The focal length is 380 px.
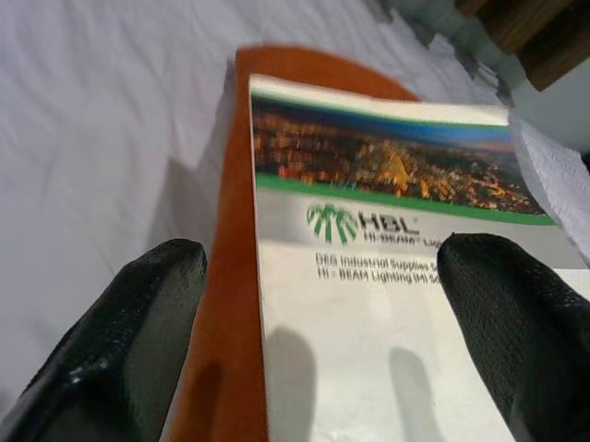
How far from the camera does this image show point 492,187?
0.784 ft

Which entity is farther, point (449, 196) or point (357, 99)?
point (357, 99)

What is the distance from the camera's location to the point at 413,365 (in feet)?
0.478

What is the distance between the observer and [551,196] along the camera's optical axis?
0.831 metres

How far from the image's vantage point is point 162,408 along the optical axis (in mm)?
73

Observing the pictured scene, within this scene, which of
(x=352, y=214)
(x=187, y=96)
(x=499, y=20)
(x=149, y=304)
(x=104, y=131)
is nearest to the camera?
(x=149, y=304)

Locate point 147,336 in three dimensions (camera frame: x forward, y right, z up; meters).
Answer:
(0.066, -0.026, -0.020)

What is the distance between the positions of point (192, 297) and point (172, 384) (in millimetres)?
21

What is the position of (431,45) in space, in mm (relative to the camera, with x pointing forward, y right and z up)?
(806, 302, 388)

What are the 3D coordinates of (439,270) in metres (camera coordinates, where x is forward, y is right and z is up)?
(0.104, 0.041, -0.014)

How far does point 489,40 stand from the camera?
2.916 feet

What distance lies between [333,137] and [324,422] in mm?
164

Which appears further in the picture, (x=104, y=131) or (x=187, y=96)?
(x=187, y=96)

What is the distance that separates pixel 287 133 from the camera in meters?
0.223

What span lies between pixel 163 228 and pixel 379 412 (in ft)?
0.577

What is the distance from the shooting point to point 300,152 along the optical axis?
0.214m

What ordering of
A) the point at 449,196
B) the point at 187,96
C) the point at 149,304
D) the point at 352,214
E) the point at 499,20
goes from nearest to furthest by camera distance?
the point at 149,304 < the point at 352,214 < the point at 449,196 < the point at 187,96 < the point at 499,20

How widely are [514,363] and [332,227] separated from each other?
11.9 cm

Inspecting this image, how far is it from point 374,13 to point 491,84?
39.6cm

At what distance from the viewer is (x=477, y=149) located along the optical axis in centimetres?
26.5

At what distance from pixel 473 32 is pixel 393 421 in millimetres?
997

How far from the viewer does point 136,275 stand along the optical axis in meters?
0.075

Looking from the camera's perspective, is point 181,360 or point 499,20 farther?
point 499,20
